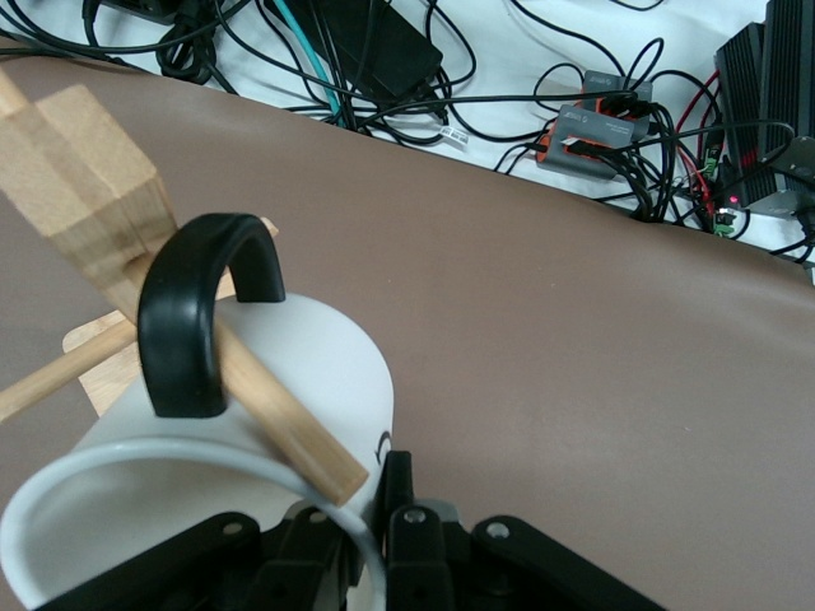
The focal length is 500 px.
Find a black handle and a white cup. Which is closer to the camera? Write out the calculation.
Black handle: at (176, 304), depth ≈ 10.5 cm
White cup: at (145, 476), depth ≈ 16.2 cm
Compare the depths: 10.5 < 16.2
Closer to the camera: black handle
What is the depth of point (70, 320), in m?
0.393
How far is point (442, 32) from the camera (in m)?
0.571
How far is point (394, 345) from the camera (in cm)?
46.1
